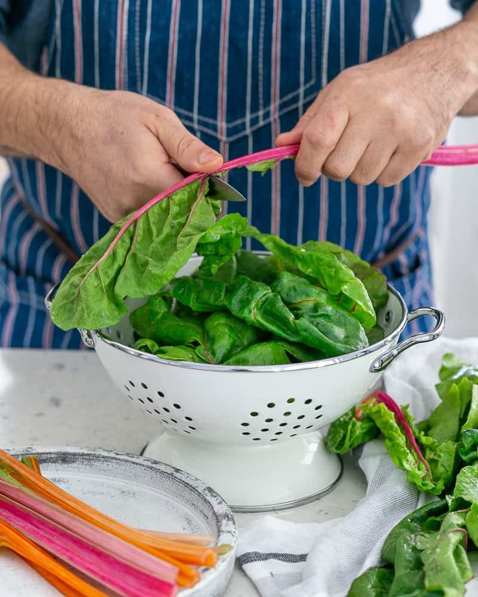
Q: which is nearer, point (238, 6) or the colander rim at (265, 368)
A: The colander rim at (265, 368)
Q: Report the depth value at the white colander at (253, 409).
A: 0.806 m
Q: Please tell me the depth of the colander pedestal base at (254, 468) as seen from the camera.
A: 0.861 m
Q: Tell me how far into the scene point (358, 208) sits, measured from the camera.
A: 1.180 m
